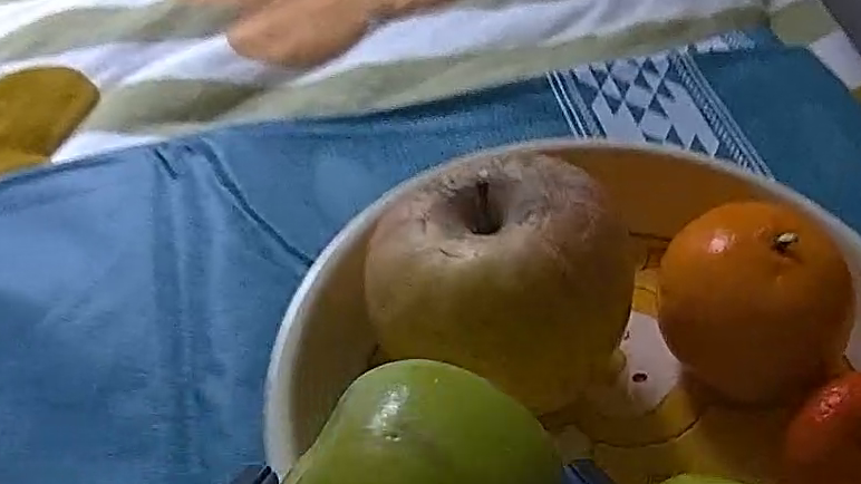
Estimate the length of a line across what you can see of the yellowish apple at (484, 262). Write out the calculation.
True size ≈ 7.2 cm
Edges: (375, 224), (630, 314)
Size in the image = √((630 − 375)² + (314 − 224)²) = 270 px
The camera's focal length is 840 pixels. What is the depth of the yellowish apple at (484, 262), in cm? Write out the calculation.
Distance = focal length × true size ÷ size in the image = 840 × 7.2 ÷ 270 = 22.4 cm
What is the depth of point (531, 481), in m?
0.124
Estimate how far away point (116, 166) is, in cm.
32.2
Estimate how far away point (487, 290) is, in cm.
20.3
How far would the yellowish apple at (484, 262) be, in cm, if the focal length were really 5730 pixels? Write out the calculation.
Distance = focal length × true size ÷ size in the image = 5730 × 7.2 ÷ 270 = 152.8 cm
